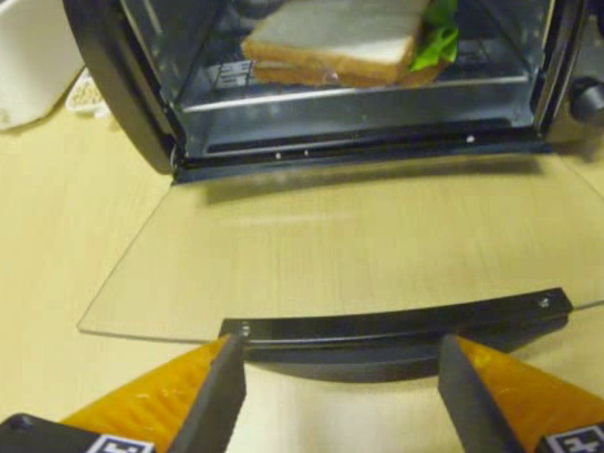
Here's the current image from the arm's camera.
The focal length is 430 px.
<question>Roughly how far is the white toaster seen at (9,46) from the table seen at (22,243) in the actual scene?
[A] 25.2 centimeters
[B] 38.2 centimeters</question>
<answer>[A]</answer>
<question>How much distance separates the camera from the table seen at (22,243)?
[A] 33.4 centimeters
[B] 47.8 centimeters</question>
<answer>[A]</answer>
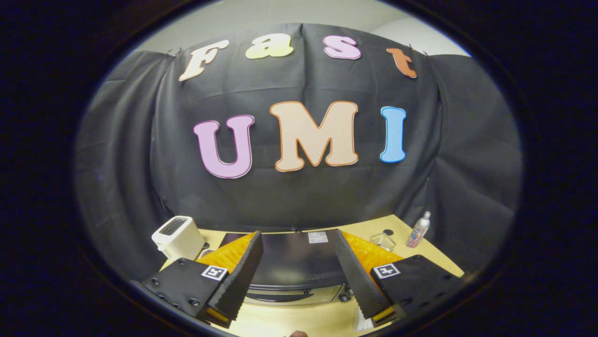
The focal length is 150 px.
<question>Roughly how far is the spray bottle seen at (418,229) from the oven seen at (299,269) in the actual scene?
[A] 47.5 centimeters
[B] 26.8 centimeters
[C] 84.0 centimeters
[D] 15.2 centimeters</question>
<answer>[A]</answer>
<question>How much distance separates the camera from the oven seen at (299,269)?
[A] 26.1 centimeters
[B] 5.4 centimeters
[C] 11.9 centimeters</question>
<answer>[A]</answer>
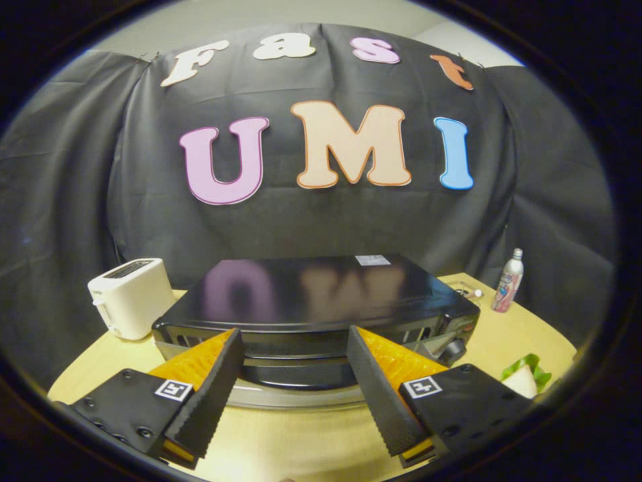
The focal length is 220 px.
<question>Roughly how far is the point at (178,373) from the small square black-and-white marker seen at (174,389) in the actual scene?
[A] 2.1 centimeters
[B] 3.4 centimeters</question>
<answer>[A]</answer>
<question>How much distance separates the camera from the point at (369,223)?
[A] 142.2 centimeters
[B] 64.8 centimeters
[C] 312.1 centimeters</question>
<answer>[B]</answer>
